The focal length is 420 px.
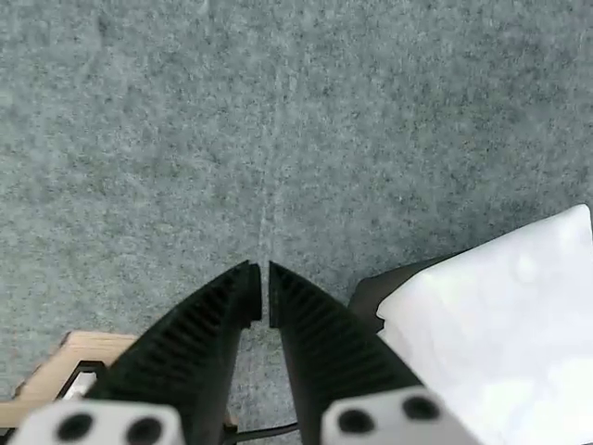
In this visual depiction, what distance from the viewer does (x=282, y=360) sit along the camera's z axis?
28.1cm

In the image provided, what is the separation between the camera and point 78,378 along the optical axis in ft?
0.88

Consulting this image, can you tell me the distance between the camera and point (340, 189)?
0.26m

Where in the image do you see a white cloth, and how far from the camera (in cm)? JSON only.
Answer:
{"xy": [500, 316], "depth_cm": 24.5}

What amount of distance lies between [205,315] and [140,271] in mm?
170

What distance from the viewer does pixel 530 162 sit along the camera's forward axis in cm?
26.5

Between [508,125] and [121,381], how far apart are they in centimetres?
25.6

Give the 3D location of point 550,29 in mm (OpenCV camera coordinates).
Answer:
(151, -109, 245)

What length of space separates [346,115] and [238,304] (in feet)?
0.54

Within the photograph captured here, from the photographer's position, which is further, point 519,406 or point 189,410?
point 519,406

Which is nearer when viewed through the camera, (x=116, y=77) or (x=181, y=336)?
(x=181, y=336)

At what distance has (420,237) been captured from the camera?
0.892 ft

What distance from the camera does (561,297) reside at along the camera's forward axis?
24.5 cm

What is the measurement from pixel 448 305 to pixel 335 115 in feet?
0.42

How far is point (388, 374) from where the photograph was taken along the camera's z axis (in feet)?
0.29

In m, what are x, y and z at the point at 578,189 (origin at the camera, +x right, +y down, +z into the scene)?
(0.184, -0.018, 0.270)

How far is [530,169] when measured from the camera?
266 millimetres
